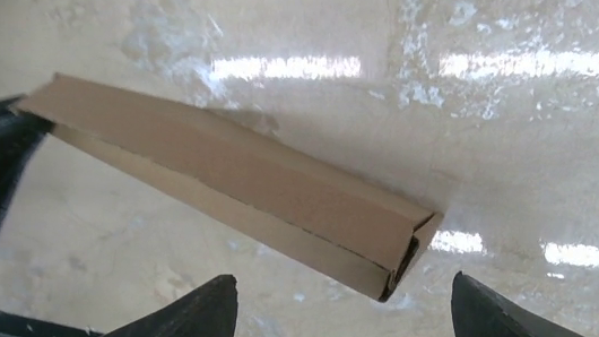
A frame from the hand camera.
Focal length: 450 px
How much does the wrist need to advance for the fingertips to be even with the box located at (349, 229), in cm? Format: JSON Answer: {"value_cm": 3.1}
